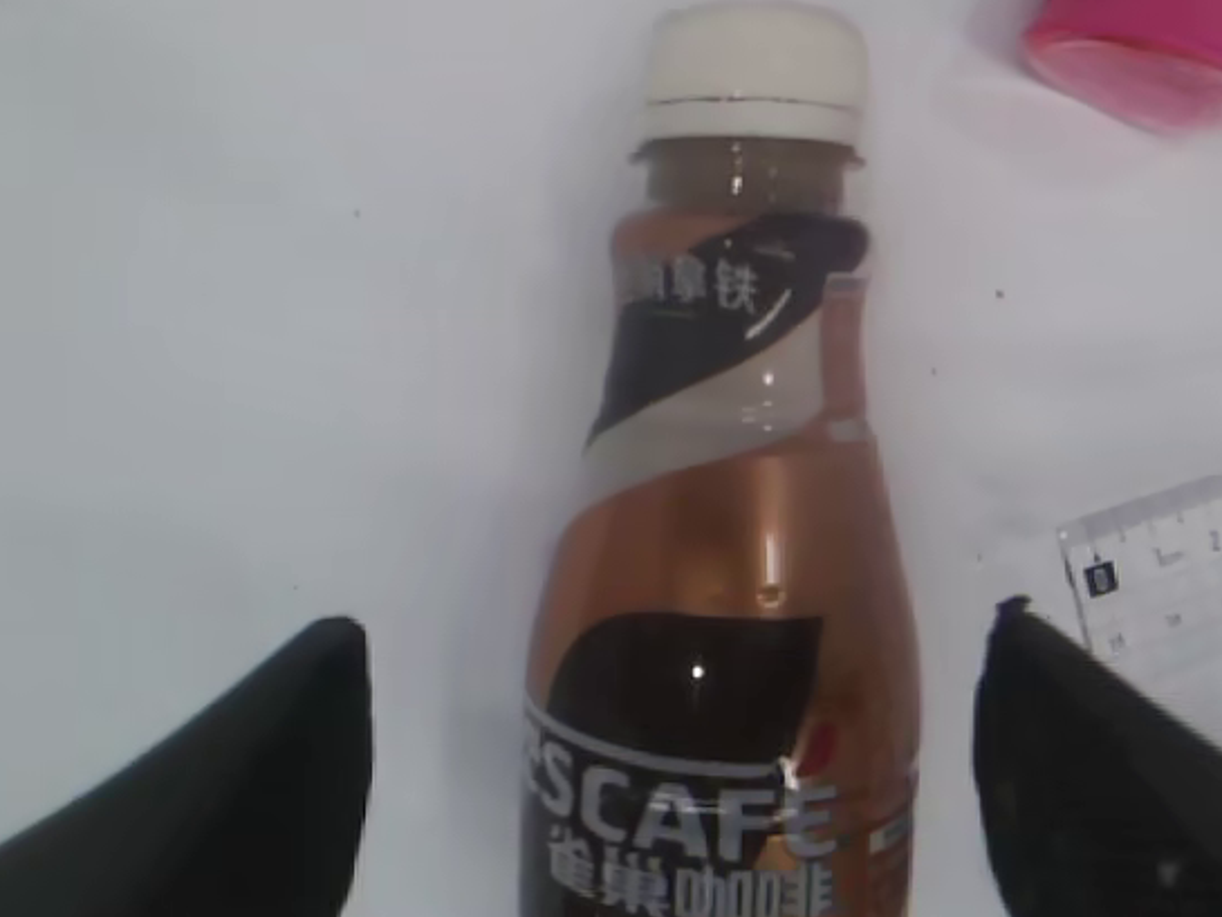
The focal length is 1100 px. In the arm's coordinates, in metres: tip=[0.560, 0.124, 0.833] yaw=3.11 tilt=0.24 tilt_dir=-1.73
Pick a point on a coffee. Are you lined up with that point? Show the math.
Coffee: pixel (725, 575)
Spot straight below the gripper: (667, 637)
Gap right in the picture ≈ 0.007 m
Gap up in the picture ≈ 0.008 m
Picture right, in the arm's axes = (cos(yaw), sin(yaw)) = (cos(3.11), sin(3.11)) = (-1.000, 0.032)
Picture up, in the arm's axes = (-sin(yaw), cos(yaw)) = (-0.032, -1.000)
Move = gap right · picture right + gap up · picture up = 0.007 · (-1.000, 0.032) + 0.008 · (-0.032, -1.000) = (-0.007, -0.008) m
Goal = tip + move = (0.560, 0.124) + (-0.007, -0.008) = (0.553, 0.116) m
Length of the move = √((-0.007)² + (-0.008)²) = 0.011 m
Lined up (within 0.02 m)? 0.011 < 0.02, so yes
